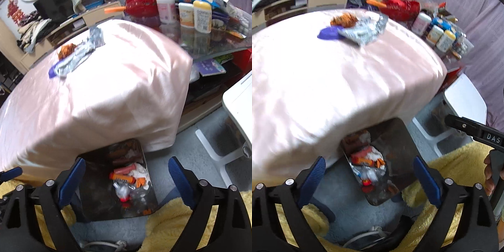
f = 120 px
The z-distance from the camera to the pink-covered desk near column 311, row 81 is 0.147 meters.
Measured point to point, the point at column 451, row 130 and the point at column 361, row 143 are 0.442 meters apart.
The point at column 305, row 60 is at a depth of 0.159 meters.
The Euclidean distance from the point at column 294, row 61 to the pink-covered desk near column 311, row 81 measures 0.073 meters.
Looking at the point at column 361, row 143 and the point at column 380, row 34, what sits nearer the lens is the point at column 380, row 34.
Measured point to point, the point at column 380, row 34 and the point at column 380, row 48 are 0.095 meters apart.
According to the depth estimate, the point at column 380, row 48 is 0.230 meters from the camera.
